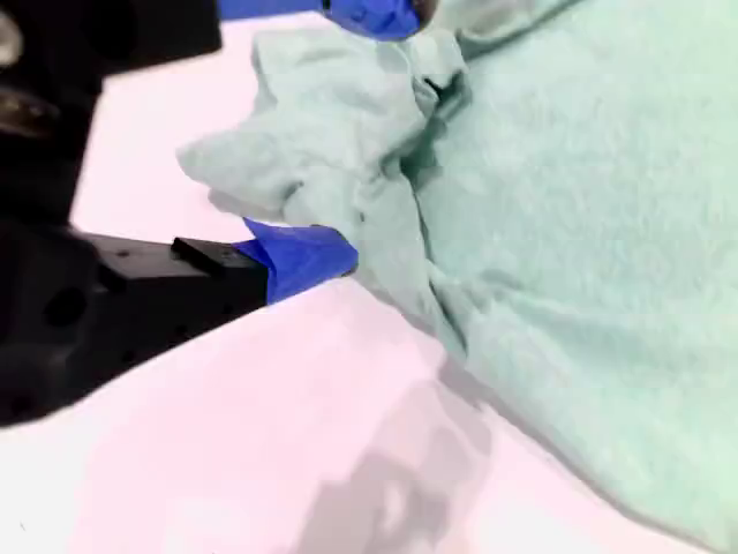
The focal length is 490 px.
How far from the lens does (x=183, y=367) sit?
225 mm

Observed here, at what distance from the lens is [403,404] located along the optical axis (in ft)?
0.523

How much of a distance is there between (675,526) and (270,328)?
149mm

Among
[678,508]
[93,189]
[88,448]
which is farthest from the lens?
[93,189]

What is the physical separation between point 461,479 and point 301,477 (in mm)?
61

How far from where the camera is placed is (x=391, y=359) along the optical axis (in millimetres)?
167

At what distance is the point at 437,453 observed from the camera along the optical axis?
0.148 meters

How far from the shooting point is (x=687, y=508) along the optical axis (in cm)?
10.9

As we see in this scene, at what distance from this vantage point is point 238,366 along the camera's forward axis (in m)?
0.207

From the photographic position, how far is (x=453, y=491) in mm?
142

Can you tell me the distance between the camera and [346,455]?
0.541ft

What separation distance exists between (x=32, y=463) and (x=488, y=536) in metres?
0.245

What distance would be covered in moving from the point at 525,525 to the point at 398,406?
1.97 inches

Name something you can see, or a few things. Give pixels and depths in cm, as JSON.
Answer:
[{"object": "tshirt", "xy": [577, 231], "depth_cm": 13.9}]

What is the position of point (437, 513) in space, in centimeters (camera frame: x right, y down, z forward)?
(1.2, 7.7, 14.3)

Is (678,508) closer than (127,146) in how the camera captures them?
Yes

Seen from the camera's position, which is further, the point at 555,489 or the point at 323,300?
the point at 323,300

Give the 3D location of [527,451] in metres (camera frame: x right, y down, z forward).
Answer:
(0.036, 0.055, 0.135)
